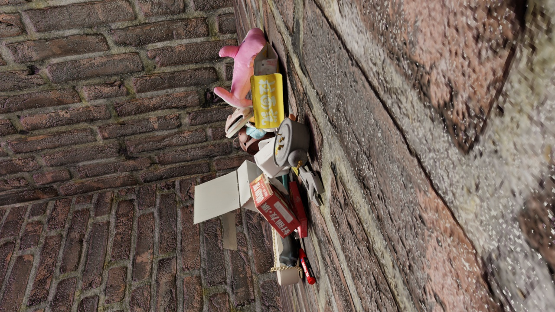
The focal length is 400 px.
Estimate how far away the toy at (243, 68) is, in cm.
124.1
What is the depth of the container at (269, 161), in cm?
123.2
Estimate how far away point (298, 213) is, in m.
1.085
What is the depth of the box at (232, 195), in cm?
127.3
